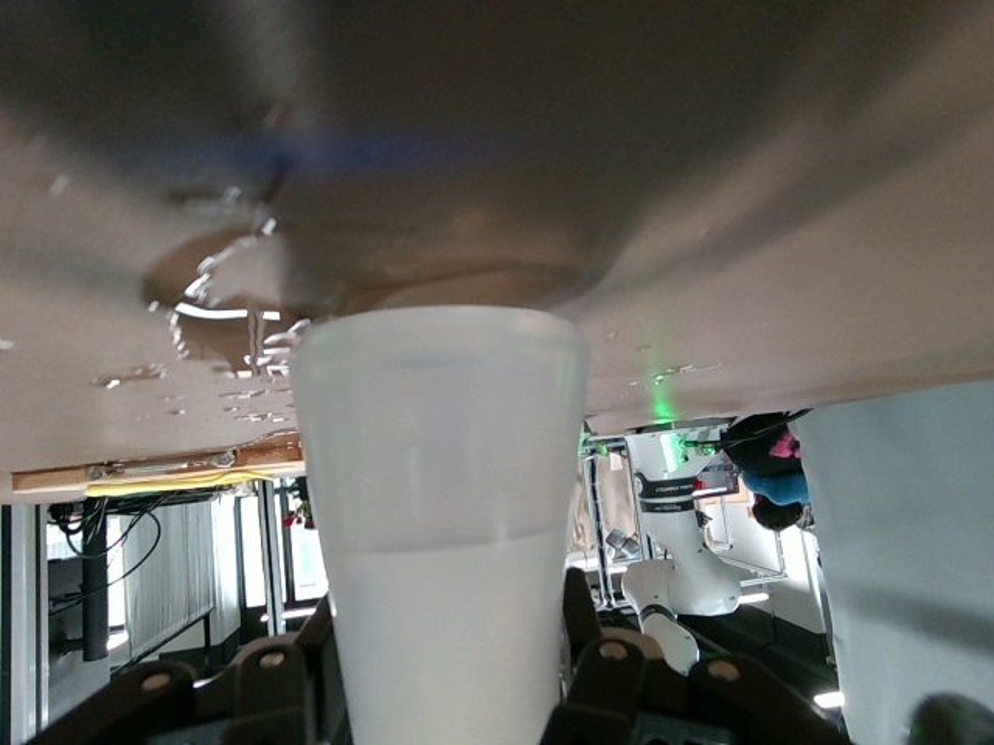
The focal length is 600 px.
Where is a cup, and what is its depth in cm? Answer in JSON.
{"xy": [440, 415], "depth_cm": 11.5}
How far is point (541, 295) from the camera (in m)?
0.147
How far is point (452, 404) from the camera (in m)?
0.115
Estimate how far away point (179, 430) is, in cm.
34.2
